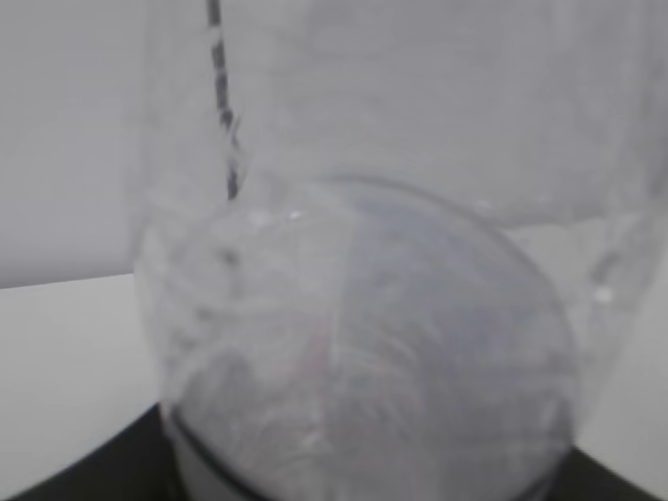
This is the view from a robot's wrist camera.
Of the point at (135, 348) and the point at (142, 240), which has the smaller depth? The point at (135, 348) is nearer the lens.
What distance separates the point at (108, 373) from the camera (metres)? 0.278 m, roughly.
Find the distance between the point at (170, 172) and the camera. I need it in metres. It's 0.328 m away.
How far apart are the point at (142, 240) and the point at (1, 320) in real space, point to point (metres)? The distance is about 0.094 m.
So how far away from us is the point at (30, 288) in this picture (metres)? The camera is 0.348 m from the point at (30, 288).
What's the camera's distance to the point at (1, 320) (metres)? The camera is 0.318 m from the point at (1, 320).
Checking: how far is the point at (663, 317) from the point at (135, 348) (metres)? I get 0.319 m.
